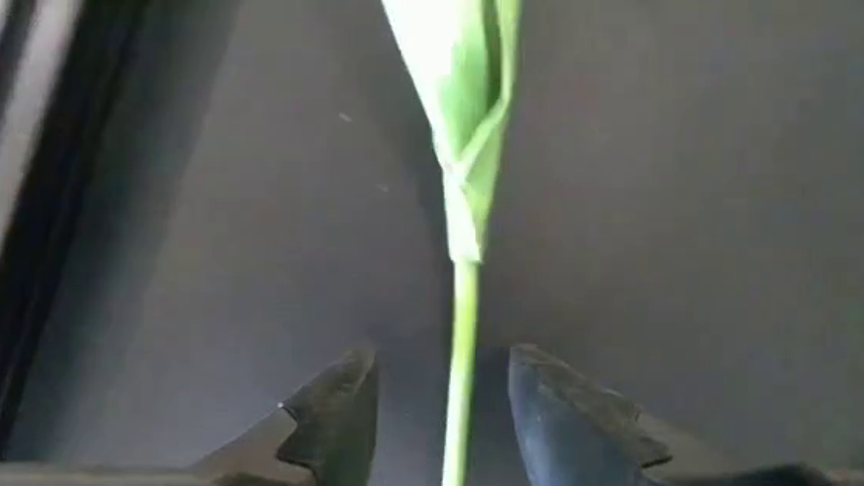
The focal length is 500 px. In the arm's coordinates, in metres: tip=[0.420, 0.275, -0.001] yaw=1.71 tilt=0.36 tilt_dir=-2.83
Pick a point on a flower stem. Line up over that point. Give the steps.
Flower stem: pixel (456, 389)
Where the gripper would land: (450, 370)
Offset right in the image ≈ 0.000 m
Offset up in the image ≈ -0.004 m
Image right, in the arm's axes = (cos(yaw), sin(yaw)) = (cos(1.71), sin(1.71)) = (-0.139, 0.990)
Image up, in the arm's axes = (-sin(yaw), cos(yaw)) = (-0.990, -0.139)
Move = offset right * image right + offset up * image up = 0.000 * (-0.139, 0.990) + (-0.004) * (-0.990, -0.139) = (0.004, 0.001) m
Target = tip + move = (0.420, 0.275) + (0.004, 0.001) = (0.424, 0.276) m
Length of the move = sqrt(0.004^2 + 0.001^2) = 0.004 m
Lined up before the move (within 0.02 m)? 0.004 < 0.02, so yes
